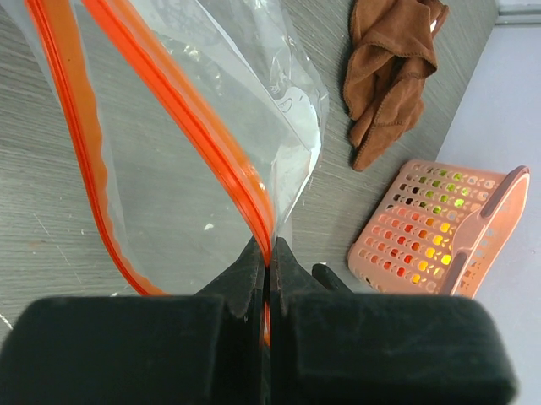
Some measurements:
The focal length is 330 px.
<question>Please determine how far apart the surface at <512, 112> and the surface at <456, 223> are. In centimeters, please.</question>
<answer>about 36.2 cm</answer>
<question>Estimate the distance between the camera and the surface at <409, 191>. In centimeters, please.</question>
<answer>about 54.3 cm</answer>
<question>In this photo, does the surface at <456, 223> lie less than 20 cm from the point the shot was taken from? True or false?</question>
<answer>false</answer>
<question>Say the depth of the surface at <519, 89>. In centimeters, please.</question>
<answer>about 66.2 cm</answer>
<question>What is the distance between the camera and the surface at <137, 124>, in centimeters?</question>
<answer>about 25.3 cm</answer>
<question>Is the surface at <496, 125> less than 100 cm from the camera? True or false?</question>
<answer>true</answer>
